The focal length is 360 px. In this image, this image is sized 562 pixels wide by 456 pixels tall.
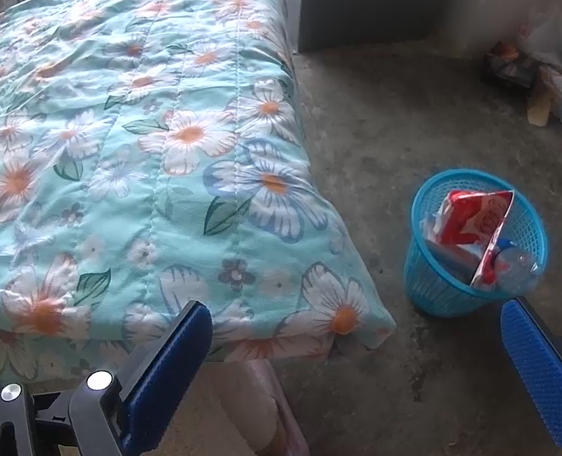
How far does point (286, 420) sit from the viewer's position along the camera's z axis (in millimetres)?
512

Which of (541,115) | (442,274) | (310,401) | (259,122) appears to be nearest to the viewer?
(259,122)

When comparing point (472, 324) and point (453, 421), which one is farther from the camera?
point (472, 324)

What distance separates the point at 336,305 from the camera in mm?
185

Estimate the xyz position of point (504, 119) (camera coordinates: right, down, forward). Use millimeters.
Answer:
(704, -350, 947)

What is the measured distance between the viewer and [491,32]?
1.03 meters

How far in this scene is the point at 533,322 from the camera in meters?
0.08

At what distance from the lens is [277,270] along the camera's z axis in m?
0.18

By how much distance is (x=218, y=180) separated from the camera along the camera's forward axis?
0.674ft

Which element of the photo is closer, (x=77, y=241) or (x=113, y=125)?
(x=77, y=241)

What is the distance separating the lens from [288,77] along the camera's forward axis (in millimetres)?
286

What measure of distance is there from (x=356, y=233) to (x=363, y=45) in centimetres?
79.3

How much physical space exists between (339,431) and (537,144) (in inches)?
39.20

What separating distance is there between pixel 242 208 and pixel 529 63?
127.0cm

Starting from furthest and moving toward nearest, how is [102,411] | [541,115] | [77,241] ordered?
1. [541,115]
2. [77,241]
3. [102,411]

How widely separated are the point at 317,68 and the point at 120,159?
997 mm

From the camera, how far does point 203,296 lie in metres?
0.17

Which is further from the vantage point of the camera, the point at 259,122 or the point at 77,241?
the point at 259,122

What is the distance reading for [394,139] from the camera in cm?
89.7

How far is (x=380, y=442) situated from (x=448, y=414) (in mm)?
140

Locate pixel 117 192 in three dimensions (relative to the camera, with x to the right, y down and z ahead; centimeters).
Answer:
(-10.1, -2.0, 20.3)

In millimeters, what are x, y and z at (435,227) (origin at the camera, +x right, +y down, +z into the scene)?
(232, 1, 506)

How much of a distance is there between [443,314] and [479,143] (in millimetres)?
552
